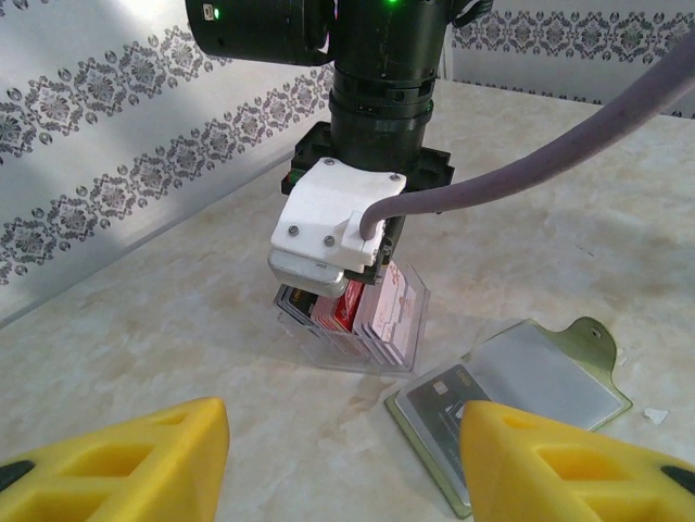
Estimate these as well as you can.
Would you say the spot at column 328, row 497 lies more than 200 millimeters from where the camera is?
yep
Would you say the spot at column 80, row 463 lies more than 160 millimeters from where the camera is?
nope
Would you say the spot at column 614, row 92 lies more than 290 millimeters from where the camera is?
yep
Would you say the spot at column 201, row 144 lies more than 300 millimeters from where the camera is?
yep
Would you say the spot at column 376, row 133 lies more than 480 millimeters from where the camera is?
nope
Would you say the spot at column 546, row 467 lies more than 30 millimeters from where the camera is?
yep
